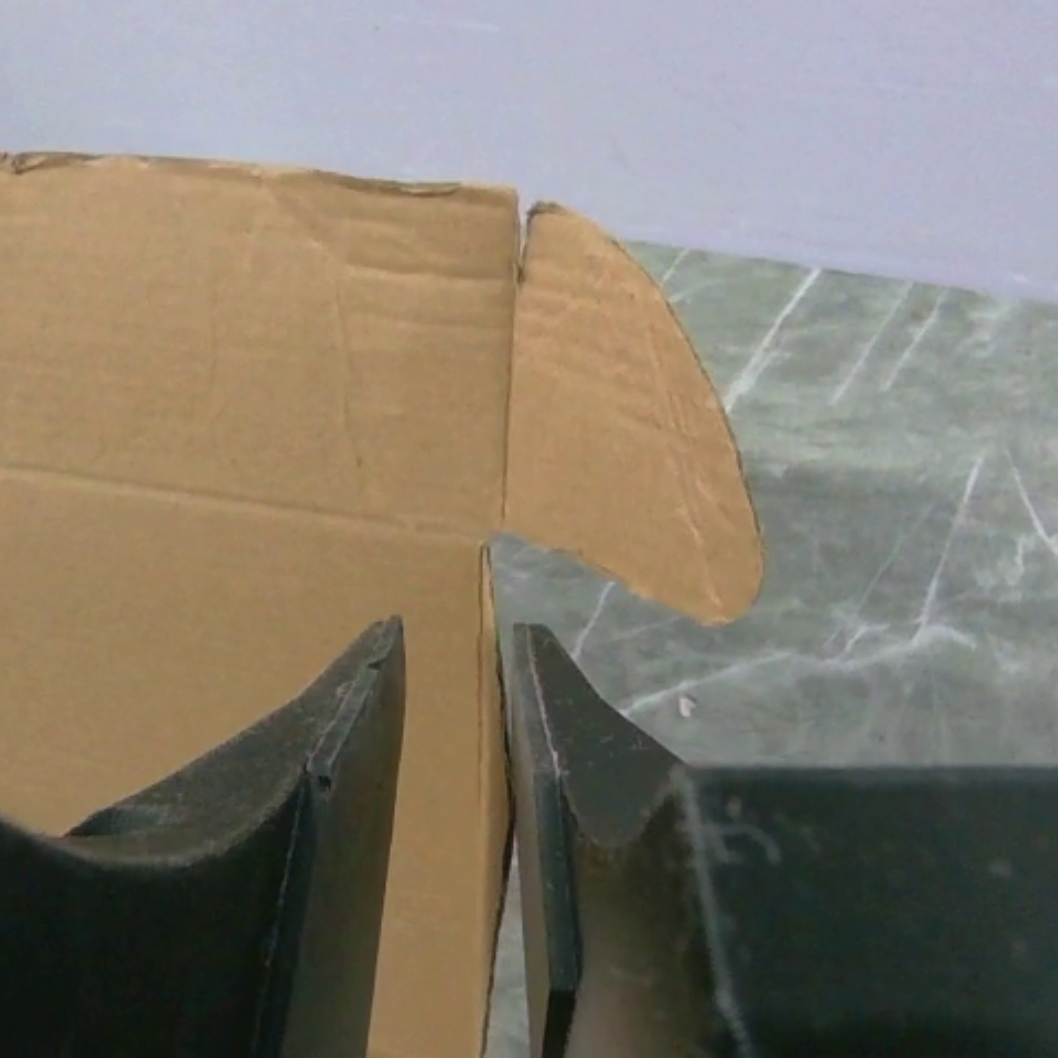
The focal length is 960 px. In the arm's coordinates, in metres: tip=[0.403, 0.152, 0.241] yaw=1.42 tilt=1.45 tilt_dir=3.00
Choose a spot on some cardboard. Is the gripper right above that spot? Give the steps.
Cardboard: pixel (34, 428)
Going straight down, the gripper lands at: (552, 928)
Error right in the image ~ -0.085 m
Error up in the image ~ 0.052 m
Image right, in the arm's axes = (cos(yaw), sin(yaw)) = (cos(1.42), sin(1.42)) = (0.150, 0.989)
Image up, in the arm's axes = (-sin(yaw), cos(yaw)) = (-0.989, 0.150)
Move = error right * image right + error up * image up = -0.085 * (0.150, 0.989) + 0.052 * (-0.989, 0.150) = (-0.064, -0.076) m
Target = tip + move = (0.403, 0.152) + (-0.064, -0.076) = (0.339, 0.076) m
Length of the move = sqrt((-0.064)**2 + (-0.076)**2) = 0.099 m
Lined up (within 0.02 m)? 0.099 >= 0.02, so no
